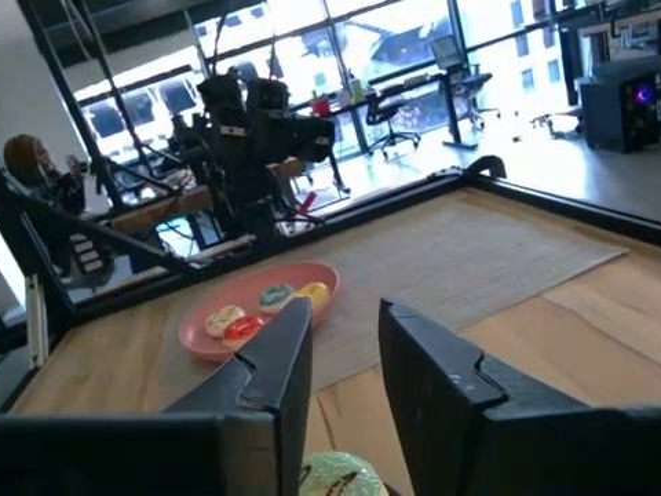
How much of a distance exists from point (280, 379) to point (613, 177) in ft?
11.358

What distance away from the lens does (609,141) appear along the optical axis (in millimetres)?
3373

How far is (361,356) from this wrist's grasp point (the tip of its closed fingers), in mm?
322

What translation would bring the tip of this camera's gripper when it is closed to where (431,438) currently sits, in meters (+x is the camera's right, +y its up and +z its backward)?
(0.011, -0.013, 0.034)

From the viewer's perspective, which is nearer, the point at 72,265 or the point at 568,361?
the point at 568,361

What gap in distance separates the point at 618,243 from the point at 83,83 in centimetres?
399.8

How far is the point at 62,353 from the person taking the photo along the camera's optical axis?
2.063 feet

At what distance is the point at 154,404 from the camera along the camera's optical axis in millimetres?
444

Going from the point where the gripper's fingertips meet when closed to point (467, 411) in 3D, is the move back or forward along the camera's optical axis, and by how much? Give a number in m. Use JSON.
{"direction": "back", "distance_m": 0.046}

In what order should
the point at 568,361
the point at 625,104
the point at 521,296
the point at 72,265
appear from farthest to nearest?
the point at 625,104 > the point at 72,265 > the point at 521,296 > the point at 568,361

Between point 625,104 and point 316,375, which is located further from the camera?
point 625,104

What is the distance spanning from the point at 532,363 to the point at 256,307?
32.9 centimetres

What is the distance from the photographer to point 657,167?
9.497 feet

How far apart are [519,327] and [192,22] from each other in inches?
162.92

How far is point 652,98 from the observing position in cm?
319.2

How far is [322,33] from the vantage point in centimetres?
400.4

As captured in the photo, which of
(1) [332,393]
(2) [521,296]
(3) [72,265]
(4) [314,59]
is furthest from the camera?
(4) [314,59]

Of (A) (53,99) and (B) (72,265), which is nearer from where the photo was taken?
(B) (72,265)

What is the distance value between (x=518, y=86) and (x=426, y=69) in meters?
0.887

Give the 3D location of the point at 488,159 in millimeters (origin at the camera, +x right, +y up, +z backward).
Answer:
(276, 156, -799)

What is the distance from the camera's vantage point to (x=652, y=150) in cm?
315.9

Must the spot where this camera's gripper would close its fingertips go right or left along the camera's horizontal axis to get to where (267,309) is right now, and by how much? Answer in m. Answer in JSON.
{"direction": "left", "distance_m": 0.082}

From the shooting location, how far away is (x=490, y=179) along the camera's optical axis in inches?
29.87

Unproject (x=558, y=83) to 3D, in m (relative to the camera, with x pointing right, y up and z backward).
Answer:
(2.114, 1.529, -4.230)

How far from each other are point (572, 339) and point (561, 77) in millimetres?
4632

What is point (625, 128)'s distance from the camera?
3.235 metres

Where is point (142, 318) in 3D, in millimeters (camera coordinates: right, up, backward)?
(-283, -107, -662)
